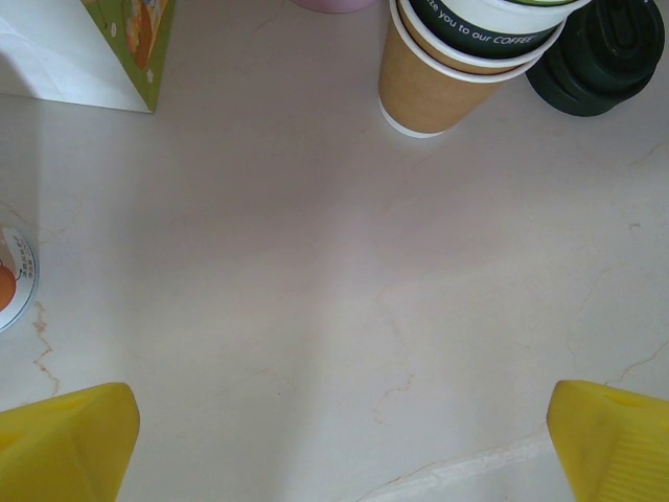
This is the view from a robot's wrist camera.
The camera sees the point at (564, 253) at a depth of 29.1 centimeters.
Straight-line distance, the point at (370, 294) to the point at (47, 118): 23.9 centimeters.
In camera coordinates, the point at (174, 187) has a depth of 26.6 centimeters.
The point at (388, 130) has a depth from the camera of 29.2 centimeters.
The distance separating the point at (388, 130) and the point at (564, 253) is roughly 15.4 centimeters.
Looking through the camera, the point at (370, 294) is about 26.9 centimeters away.
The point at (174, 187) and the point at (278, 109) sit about 8.9 centimeters from each other.
